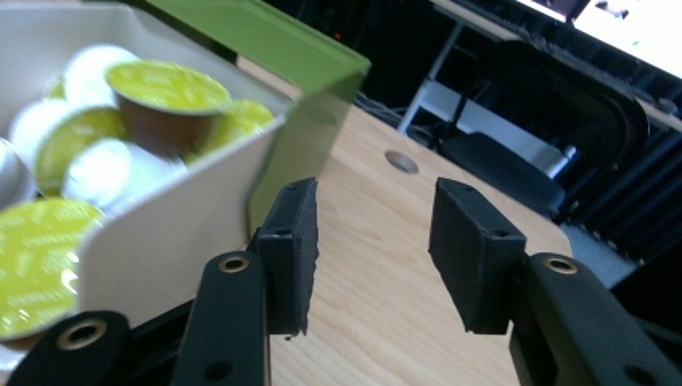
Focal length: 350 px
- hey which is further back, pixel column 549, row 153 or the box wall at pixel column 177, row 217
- pixel column 549, row 153
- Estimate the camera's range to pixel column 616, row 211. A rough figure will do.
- roughly 72 in
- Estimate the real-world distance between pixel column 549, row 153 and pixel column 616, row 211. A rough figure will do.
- roughly 19 in
